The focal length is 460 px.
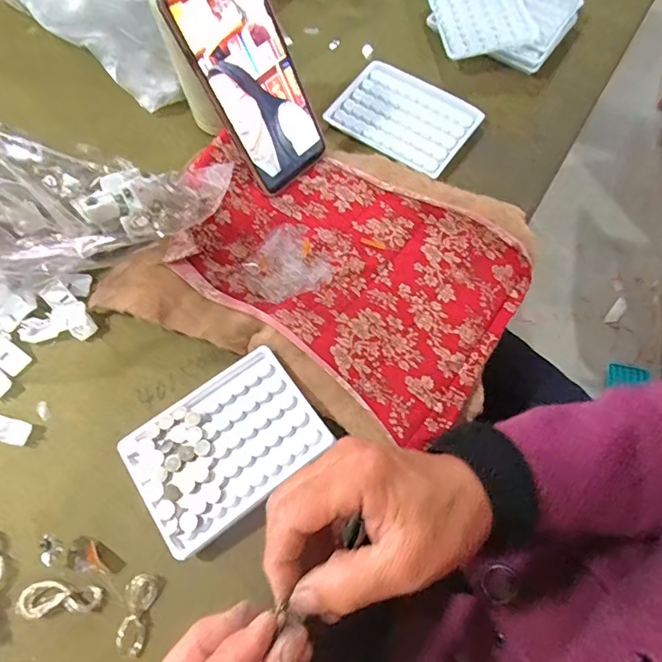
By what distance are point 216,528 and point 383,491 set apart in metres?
0.148

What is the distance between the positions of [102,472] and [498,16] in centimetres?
57.9

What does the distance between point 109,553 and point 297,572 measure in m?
0.172

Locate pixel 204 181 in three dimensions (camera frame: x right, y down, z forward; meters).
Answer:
(-0.117, -0.139, 0.428)

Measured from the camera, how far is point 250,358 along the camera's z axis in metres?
0.361

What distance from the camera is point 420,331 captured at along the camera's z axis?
37.2 centimetres

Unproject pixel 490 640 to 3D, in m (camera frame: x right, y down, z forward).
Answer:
(0.126, 0.244, 0.364)

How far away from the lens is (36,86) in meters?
0.503

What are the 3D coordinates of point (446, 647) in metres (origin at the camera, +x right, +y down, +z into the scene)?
(0.103, 0.281, 0.410)

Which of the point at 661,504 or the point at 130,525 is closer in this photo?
the point at 661,504

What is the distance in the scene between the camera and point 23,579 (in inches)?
12.65

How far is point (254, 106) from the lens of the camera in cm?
37.8

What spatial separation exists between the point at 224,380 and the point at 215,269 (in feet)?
0.336

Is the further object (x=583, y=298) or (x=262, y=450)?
(x=583, y=298)

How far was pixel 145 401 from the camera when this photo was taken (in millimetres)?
365

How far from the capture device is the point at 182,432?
1.102ft

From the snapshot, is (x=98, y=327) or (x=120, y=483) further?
(x=98, y=327)

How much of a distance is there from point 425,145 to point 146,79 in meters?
0.291

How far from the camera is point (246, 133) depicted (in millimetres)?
384

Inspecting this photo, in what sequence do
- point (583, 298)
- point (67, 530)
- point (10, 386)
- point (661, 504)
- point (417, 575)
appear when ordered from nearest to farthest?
point (417, 575)
point (661, 504)
point (67, 530)
point (10, 386)
point (583, 298)

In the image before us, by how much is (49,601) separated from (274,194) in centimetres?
35.5

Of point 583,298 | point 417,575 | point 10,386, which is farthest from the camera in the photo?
point 583,298

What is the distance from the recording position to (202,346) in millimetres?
377
